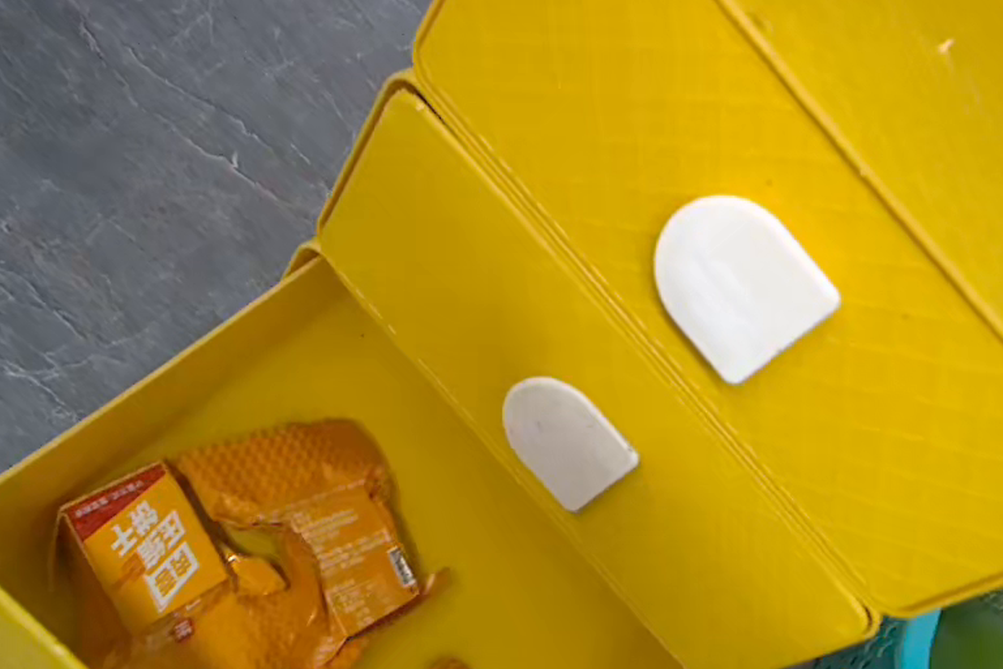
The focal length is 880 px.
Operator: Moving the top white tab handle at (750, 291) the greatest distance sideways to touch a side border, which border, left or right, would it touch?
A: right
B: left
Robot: B
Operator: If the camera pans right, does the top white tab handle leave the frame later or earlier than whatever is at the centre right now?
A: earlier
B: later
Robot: B
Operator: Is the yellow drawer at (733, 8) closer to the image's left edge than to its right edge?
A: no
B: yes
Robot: A
